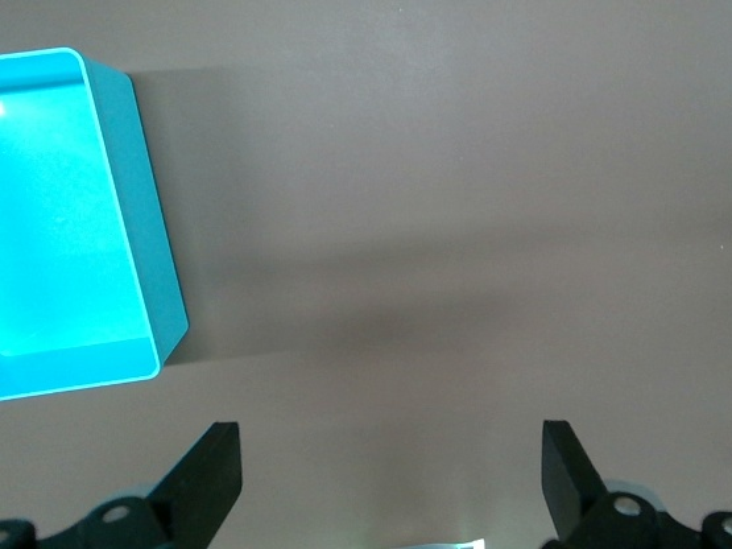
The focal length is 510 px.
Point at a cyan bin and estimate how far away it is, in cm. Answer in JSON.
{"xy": [132, 180], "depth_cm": 50.3}
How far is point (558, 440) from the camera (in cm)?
13.5
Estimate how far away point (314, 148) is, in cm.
56.1
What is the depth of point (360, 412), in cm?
64.1
